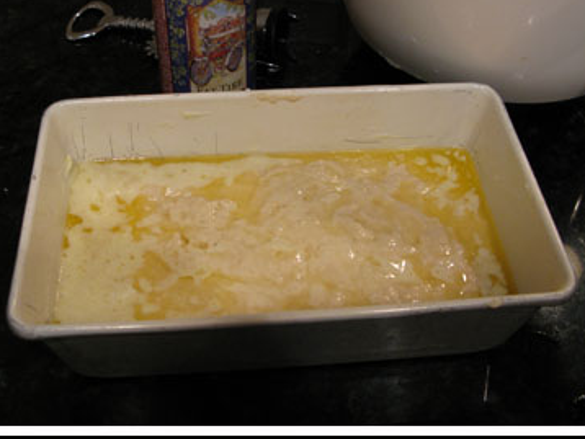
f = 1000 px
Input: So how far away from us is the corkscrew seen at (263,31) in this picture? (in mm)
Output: 627 mm
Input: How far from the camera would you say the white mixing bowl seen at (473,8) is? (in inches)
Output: 21.3 in
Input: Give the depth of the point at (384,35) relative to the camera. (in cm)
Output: 58.6 cm
